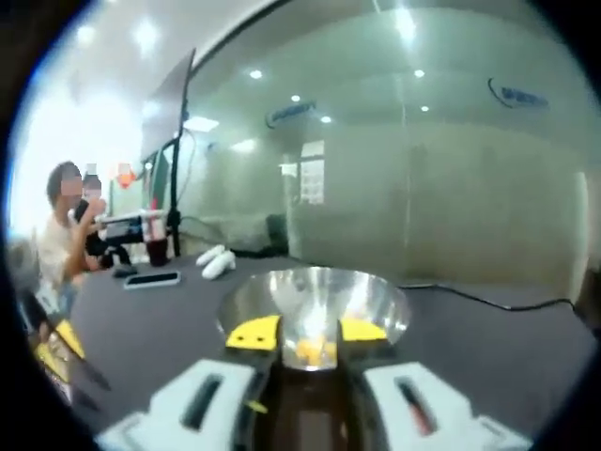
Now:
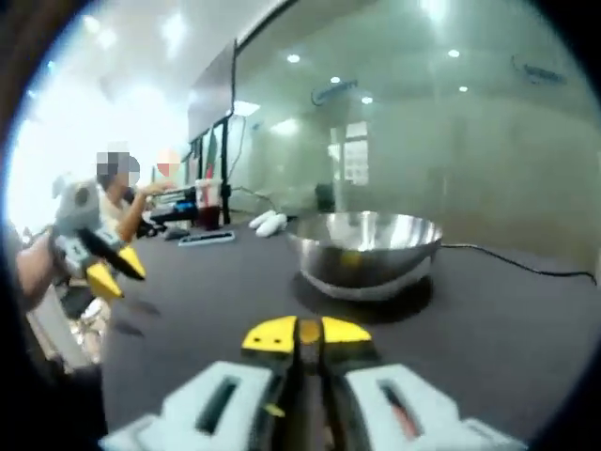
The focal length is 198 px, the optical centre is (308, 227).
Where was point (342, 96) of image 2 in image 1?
[299, 118]
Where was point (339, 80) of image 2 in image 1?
[299, 99]
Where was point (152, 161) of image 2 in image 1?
[111, 174]
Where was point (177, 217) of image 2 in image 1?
[132, 239]
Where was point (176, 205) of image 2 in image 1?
[130, 225]
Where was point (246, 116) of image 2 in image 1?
[205, 132]
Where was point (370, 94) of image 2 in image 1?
[329, 115]
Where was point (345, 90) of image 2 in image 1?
[302, 112]
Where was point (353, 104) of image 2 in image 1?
[311, 126]
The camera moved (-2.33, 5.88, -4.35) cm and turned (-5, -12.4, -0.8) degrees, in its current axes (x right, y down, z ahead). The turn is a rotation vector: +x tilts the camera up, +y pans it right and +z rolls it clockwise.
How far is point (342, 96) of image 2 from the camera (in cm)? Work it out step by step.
Match in image 1: (299, 118)
Lens distortion: too large to triangulate
Estimated depth ≈ 63.0 cm
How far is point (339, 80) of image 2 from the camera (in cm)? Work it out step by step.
Match in image 1: (299, 99)
Lens distortion: too large to triangulate
Estimated depth ≈ 61.5 cm
